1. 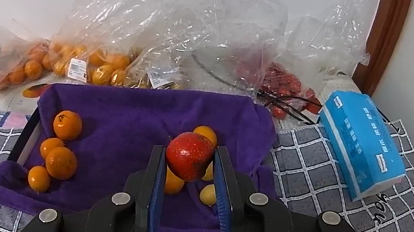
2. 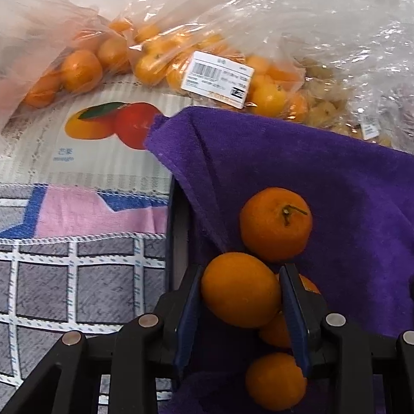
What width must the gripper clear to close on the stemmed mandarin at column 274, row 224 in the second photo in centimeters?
4.1 centimetres.
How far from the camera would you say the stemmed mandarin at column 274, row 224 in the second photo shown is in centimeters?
13.6 centimetres.
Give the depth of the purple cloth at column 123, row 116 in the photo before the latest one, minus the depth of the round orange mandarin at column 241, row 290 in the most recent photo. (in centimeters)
25.1 centimetres.
